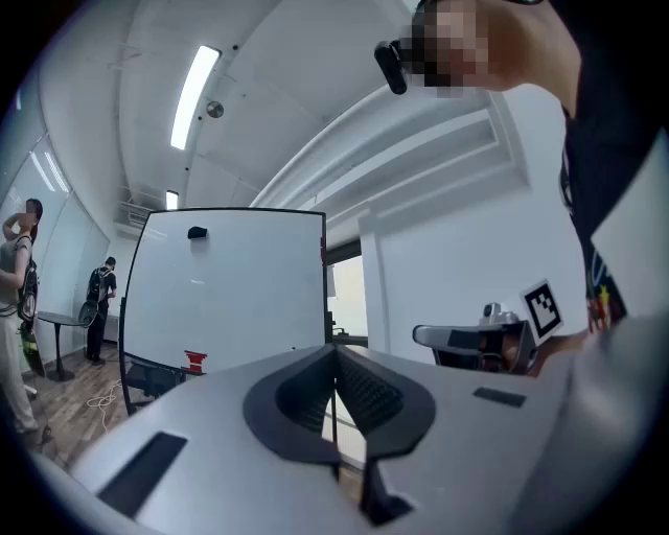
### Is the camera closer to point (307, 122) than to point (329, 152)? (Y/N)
N

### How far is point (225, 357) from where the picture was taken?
0.592 metres

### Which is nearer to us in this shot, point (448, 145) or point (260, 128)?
point (448, 145)

